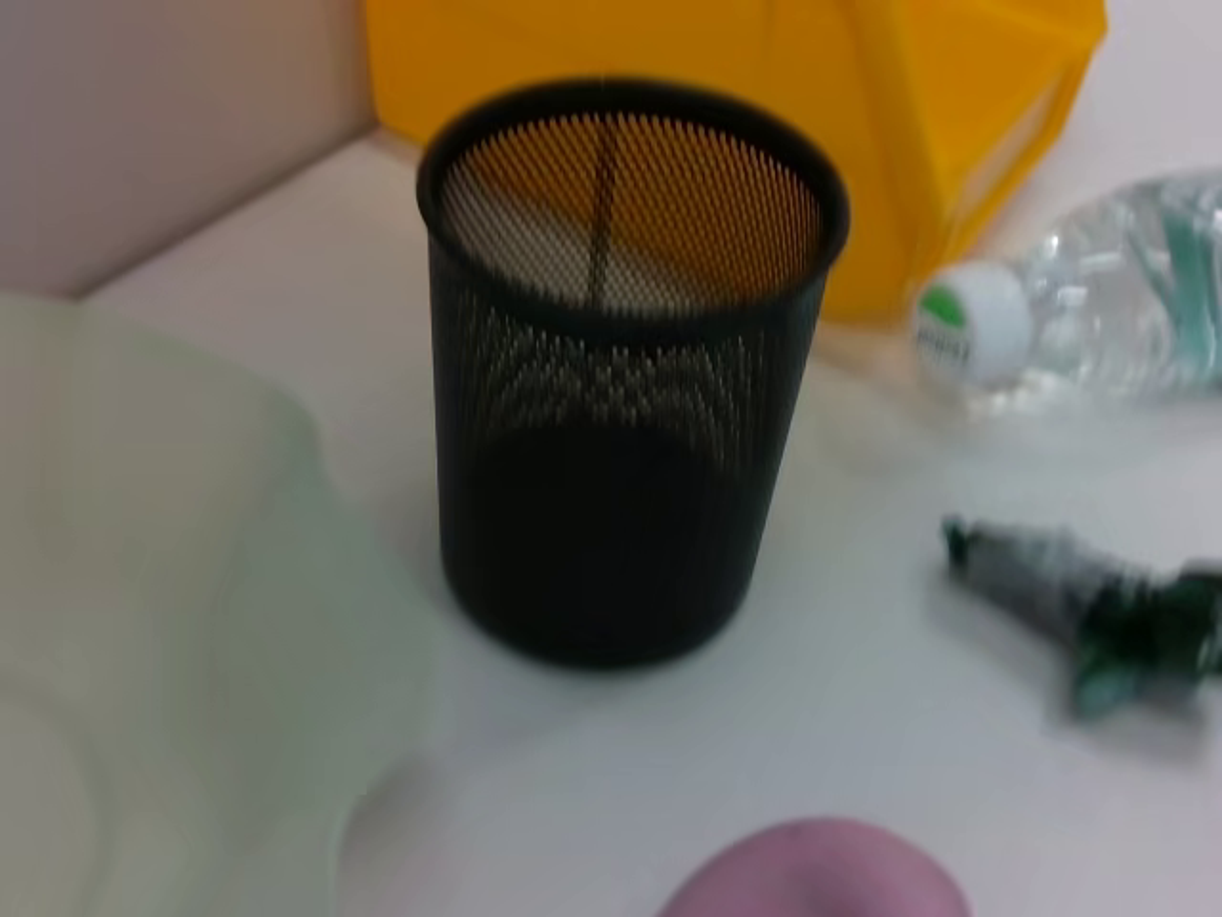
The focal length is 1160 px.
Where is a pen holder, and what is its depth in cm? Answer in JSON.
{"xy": [613, 381], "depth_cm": 20.7}
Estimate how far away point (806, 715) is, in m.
0.265
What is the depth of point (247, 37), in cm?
36.1
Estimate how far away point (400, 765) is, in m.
0.250
